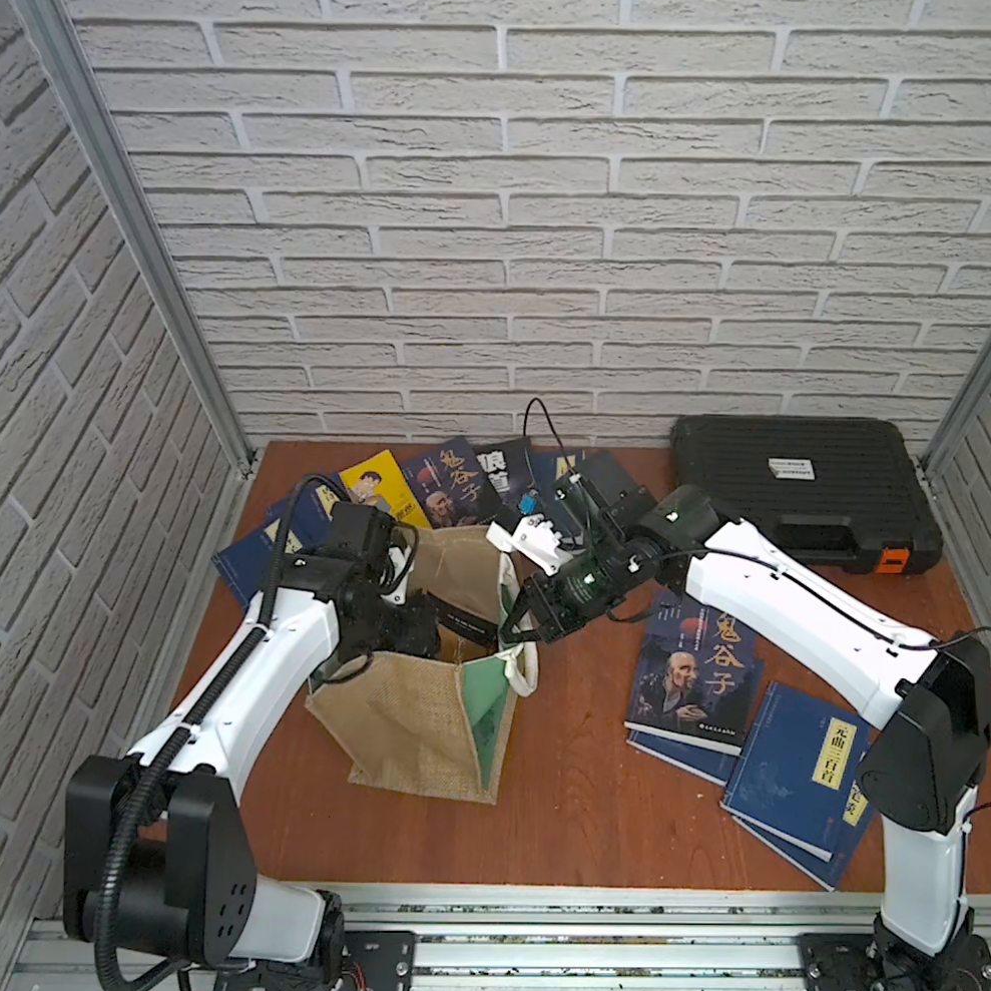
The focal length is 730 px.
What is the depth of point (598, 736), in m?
0.922
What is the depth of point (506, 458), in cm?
116.7
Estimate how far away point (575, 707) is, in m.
0.945
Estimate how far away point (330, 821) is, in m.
0.857
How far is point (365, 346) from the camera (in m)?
1.110
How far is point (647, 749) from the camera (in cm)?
91.0
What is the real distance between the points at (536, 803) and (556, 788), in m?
0.032
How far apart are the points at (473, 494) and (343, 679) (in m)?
0.477
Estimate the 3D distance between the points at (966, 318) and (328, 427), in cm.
101.1
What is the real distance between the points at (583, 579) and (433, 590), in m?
0.328
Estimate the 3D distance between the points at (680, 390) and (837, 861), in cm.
70.4
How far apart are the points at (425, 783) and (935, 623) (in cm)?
73.5
